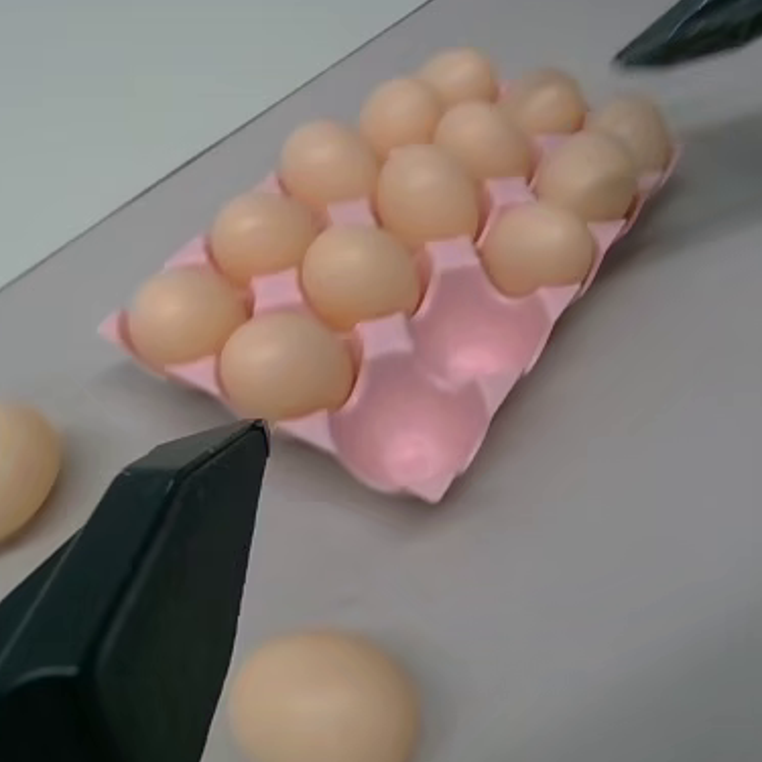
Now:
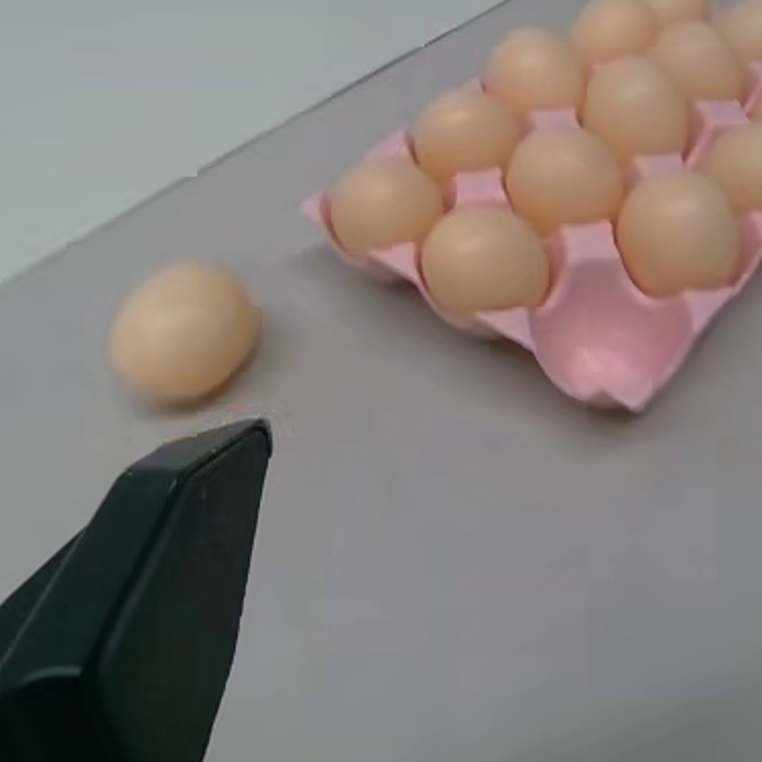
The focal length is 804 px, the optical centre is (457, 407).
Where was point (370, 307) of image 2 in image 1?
[183, 417]
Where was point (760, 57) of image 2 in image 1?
[544, 131]
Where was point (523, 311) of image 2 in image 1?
[323, 415]
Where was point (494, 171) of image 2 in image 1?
[291, 272]
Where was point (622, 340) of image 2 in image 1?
[429, 425]
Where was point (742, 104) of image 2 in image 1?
[528, 180]
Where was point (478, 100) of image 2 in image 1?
[269, 201]
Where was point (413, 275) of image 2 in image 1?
[213, 388]
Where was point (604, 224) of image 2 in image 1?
[398, 317]
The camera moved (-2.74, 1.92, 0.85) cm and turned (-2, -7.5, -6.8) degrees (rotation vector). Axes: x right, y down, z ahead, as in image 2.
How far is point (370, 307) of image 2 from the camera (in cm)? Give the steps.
Same point in image 1: (183, 417)
Lens distortion: small
With the camera's turn undone = (183, 417) rotated by (2, 7.5, 6.8) degrees = (298, 364)
Disparity in x = 298 − 370 = -72 px
Pixels from centre = 298 − 457 = -159 px
Depth = (focal length × move right − pixels from centre × move ahead) ÷ disparity = (804 × (-2.74) − (-159) × 0.85) ÷ (-72) = (-2202.96 − (-135.15)) ÷ (-72) = -2067.81 ÷ (-72) = 28.7 cm
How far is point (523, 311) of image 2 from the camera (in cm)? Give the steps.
Same point in image 1: (323, 415)
Lens distortion: small
With the camera's turn undone = (323, 415) rotated by (2, 7.5, 6.8) degrees = (431, 378)
Disparity in x = 431 − 523 = -92 px
Pixels from centre = 431 − 457 = -26 px
Depth = (focal length × move right − pixels from centre × move ahead) ÷ disparity = (804 × (-2.74) − (-26) × 0.85) ÷ (-92) = (-2202.96 − (-22.1)) ÷ (-92) = -2180.86 ÷ (-92) = 23.7 cm
